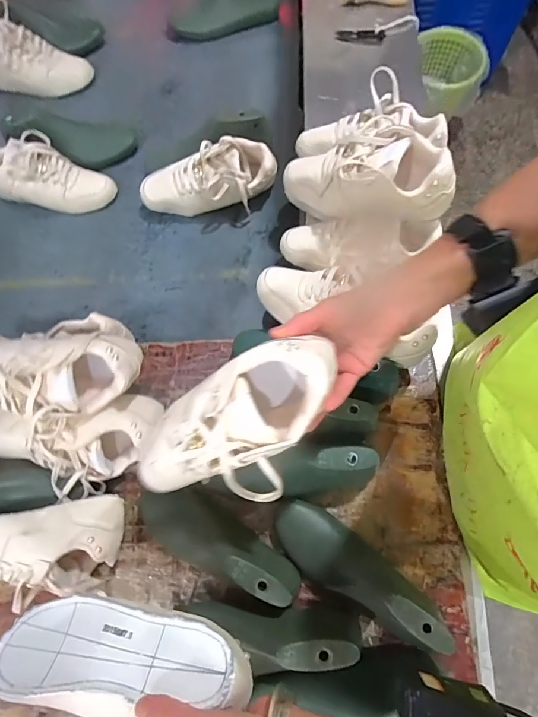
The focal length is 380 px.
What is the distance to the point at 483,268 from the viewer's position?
1.133 ft

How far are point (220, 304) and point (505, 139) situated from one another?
153.3cm

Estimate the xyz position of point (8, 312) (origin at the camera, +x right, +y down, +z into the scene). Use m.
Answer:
(-0.487, -0.084, 0.711)

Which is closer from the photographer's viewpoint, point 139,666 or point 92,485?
point 139,666

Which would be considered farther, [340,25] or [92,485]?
[340,25]

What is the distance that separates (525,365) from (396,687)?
0.488m

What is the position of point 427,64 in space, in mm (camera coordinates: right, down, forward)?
(571, -1051, 1454)

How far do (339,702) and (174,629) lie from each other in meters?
0.259

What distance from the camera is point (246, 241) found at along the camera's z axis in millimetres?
741

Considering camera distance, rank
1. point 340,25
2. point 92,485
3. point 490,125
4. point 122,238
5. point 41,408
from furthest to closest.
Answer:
point 490,125, point 340,25, point 122,238, point 92,485, point 41,408

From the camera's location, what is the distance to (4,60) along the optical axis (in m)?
0.831

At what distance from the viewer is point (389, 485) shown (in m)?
0.548

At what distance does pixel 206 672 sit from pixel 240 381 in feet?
0.786

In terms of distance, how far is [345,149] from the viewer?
0.579 m

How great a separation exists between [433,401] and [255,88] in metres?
0.824

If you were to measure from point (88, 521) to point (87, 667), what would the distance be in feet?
0.627

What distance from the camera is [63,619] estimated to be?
35.2 cm

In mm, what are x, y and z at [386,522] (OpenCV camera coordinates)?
(168, 235, 527)

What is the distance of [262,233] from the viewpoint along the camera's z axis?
0.752 meters

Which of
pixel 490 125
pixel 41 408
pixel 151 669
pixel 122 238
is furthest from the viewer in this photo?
pixel 490 125

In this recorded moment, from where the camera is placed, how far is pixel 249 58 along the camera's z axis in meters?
0.926

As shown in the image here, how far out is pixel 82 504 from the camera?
19.31 inches

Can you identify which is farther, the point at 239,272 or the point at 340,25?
the point at 340,25
